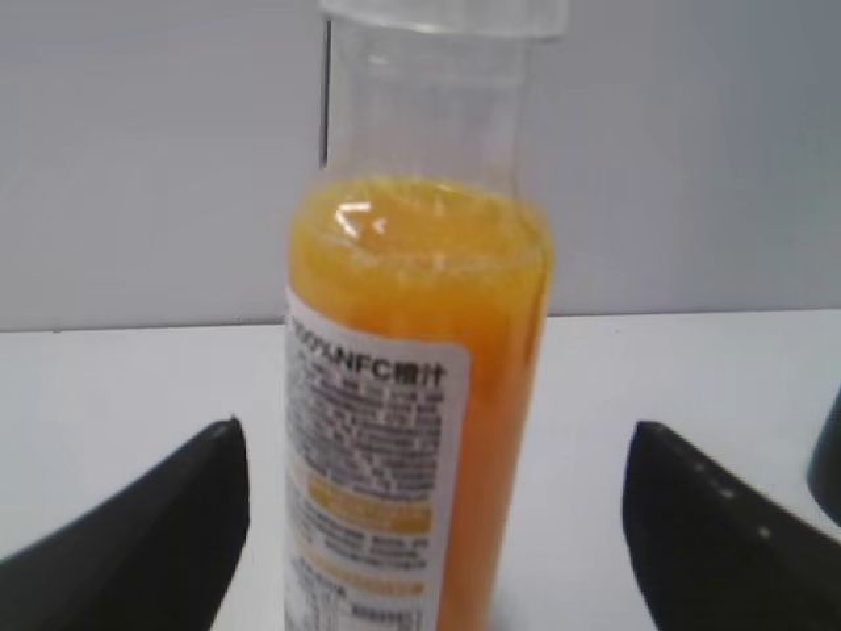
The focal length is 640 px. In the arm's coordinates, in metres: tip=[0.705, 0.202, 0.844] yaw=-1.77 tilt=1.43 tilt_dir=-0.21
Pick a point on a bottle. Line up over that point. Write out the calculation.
Bottle: pixel (414, 395)
Where the gripper would land: (432, 464)
Error right in the picture ≈ -0.004 m
Error up in the picture ≈ -0.004 m
Picture right, in the arm's axes = (cos(yaw), sin(yaw)) = (cos(-1.77), sin(-1.77)) = (-0.198, -0.980)
Picture up, in the arm's axes = (-sin(yaw), cos(yaw)) = (0.980, -0.198)
Move = error right × picture right + error up × picture up = -0.004 × (-0.198, -0.980) + (-0.004) × (0.980, -0.198) = (-0.003, 0.005) m
Goal = tip + move = (0.705, 0.202) + (-0.003, 0.005) = (0.702, 0.207) m
Length of the move = √((-0.003)² + 0.005²) = 0.006 m
Lined up already (within 0.02 m)? 0.006 < 0.02, so yes
